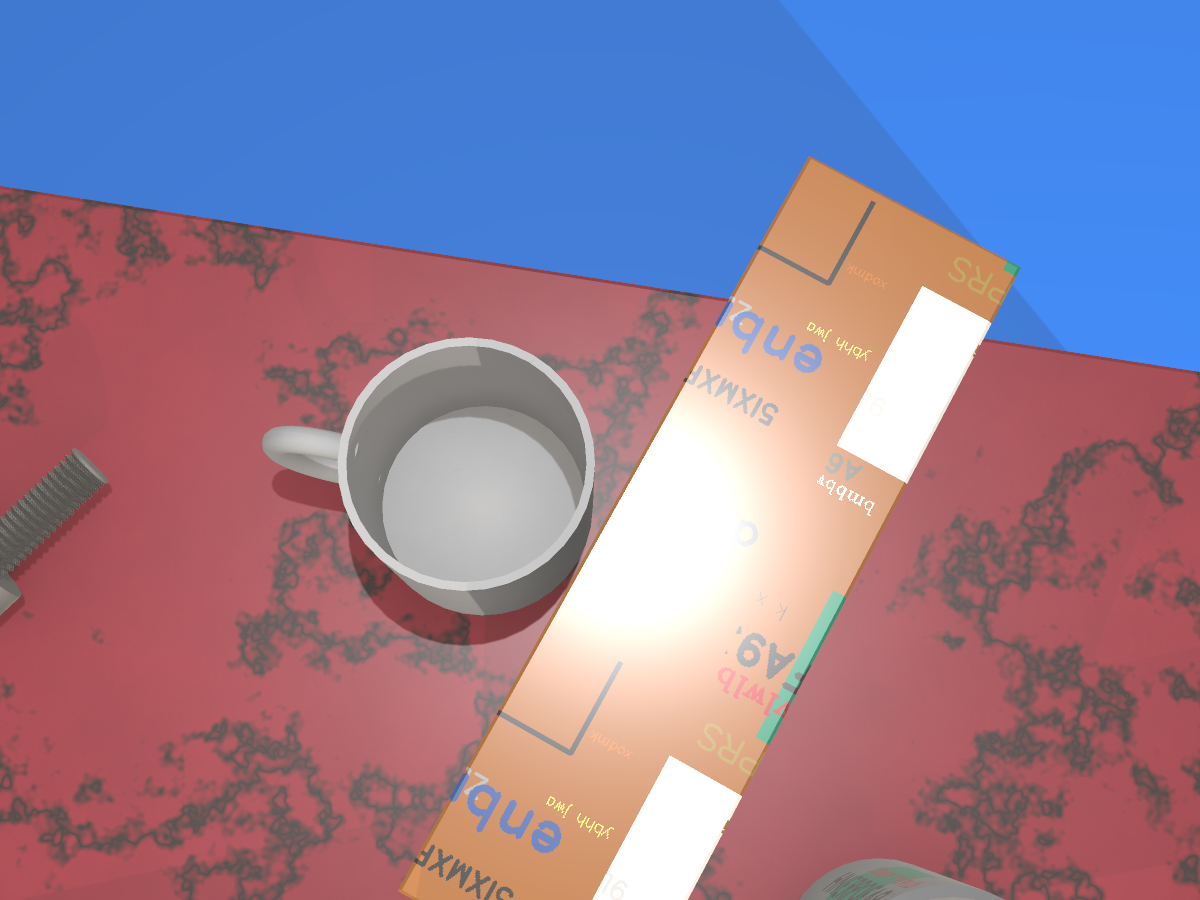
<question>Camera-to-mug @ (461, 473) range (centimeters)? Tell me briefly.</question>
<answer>Around 66.3 cm.</answer>
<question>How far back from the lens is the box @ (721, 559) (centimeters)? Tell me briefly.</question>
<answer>I'd say 37.2 cm.</answer>
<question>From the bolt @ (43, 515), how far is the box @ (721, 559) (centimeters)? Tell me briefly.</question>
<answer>My estimate is 36.2 cm.</answer>
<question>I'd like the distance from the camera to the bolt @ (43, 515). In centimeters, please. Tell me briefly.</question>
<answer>63.6 cm or so.</answer>
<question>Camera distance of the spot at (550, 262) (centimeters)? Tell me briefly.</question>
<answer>Looks like 136.9 cm.</answer>
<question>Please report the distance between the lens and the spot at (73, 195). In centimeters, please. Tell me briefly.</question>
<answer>137.4 cm from the camera.</answer>
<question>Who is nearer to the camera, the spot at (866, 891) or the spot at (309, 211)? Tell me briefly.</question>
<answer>That's the spot at (866, 891).</answer>
